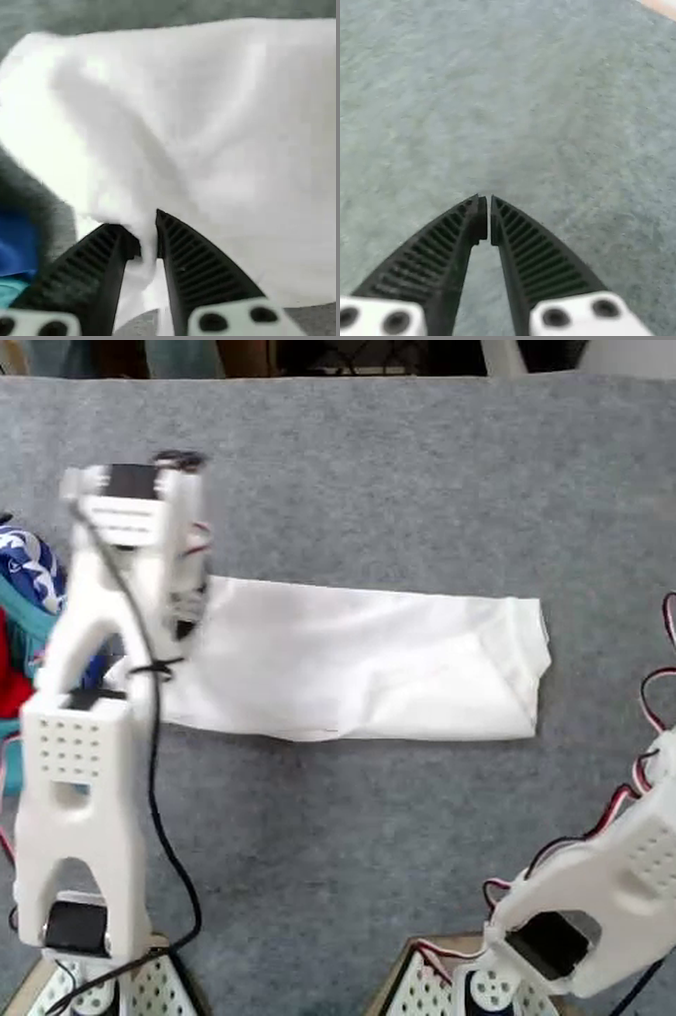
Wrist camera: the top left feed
The straight-line distance between the spot at [246, 256] and the white shirt near [235, 119] is 76 millimeters.
The vector from the spot at [67, 29] to the spot at [167, 122] has a length of 52 millimeters.
The Euclidean distance from the spot at [6, 203] to the spot at [169, 193] measures 80 millimeters.
In camera coordinates, the spot at [167, 122] has a depth of 135 millimeters.
Of the spot at [175, 276] and the white shirt near [235, 119], the more remote from the camera is the white shirt near [235, 119].
The range from the camera to the spot at [6, 203] is 154 millimeters.
Along the camera's viewing axis, the spot at [246, 256] is 170 millimeters out.
From the lens, the spot at [169, 193] is about 144 millimeters away.
